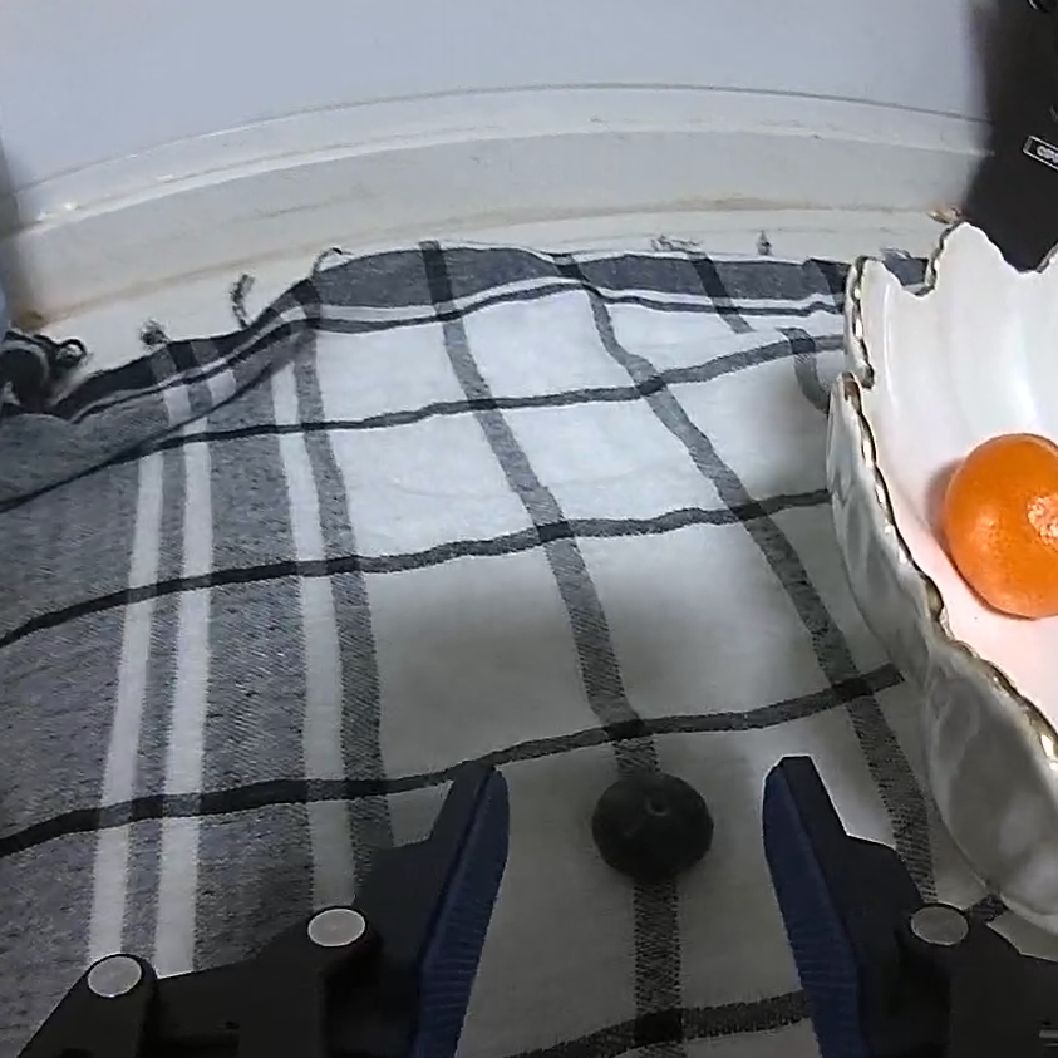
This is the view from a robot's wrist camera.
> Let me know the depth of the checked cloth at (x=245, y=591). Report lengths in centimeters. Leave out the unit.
17.4
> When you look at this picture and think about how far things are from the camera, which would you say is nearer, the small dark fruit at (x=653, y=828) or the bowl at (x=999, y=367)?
small dark fruit
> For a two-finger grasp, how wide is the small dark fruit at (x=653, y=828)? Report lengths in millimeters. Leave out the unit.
23
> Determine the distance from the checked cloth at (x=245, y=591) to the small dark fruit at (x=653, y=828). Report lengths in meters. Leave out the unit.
0.113
